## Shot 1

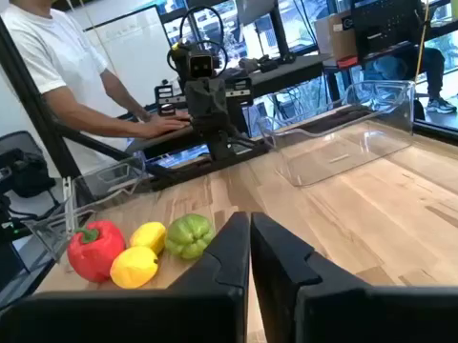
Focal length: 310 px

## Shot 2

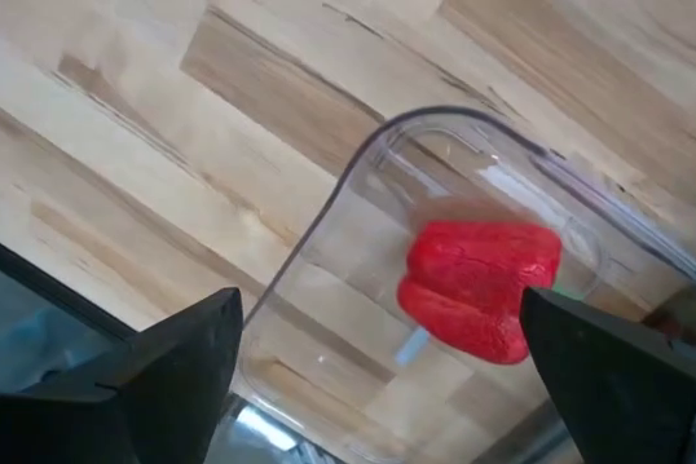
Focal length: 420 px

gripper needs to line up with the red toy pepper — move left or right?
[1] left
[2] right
2
